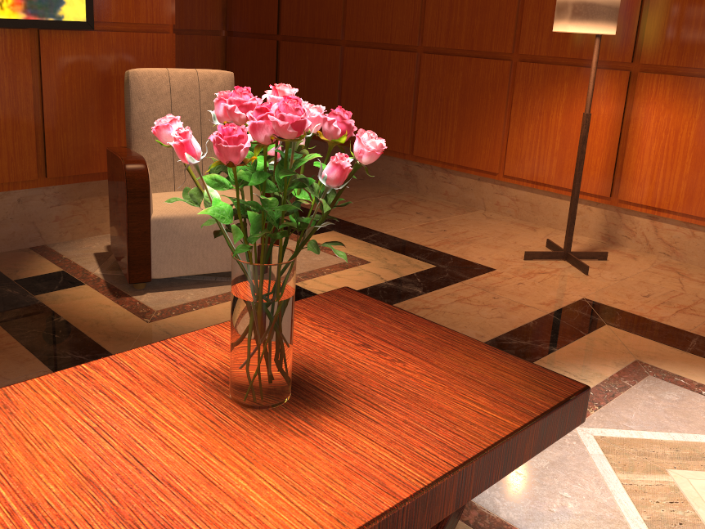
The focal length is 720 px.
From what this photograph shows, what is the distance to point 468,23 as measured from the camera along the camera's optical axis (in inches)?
192

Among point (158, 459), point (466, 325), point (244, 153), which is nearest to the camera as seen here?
point (244, 153)

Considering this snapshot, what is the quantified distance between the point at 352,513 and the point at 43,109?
3.16 m

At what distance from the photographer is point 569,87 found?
4470 mm

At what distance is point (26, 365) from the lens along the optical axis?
2.57 meters

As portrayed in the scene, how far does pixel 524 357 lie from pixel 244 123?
198 cm

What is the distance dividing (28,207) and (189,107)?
3.33 ft

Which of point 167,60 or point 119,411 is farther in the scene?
point 167,60

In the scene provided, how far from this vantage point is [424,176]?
18.0 feet

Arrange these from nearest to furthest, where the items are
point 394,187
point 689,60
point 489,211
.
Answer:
point 689,60 → point 489,211 → point 394,187

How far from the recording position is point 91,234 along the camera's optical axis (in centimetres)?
401

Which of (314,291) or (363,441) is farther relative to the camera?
(314,291)

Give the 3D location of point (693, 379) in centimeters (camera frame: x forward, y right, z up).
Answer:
(282, 129, -43)

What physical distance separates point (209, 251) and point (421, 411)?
2.15 meters

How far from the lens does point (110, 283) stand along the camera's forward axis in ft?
11.1

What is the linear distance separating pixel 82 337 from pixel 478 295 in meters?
1.81

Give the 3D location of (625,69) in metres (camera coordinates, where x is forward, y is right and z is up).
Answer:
(4.23, 1.59, 1.14)

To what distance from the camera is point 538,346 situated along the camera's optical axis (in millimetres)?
3017

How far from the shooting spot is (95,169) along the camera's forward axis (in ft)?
12.7

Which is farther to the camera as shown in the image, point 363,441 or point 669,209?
point 669,209

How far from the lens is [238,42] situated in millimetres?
6658

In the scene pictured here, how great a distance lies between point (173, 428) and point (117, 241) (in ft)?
7.71

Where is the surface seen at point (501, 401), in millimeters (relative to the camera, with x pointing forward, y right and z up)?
(1455, 293, -269)
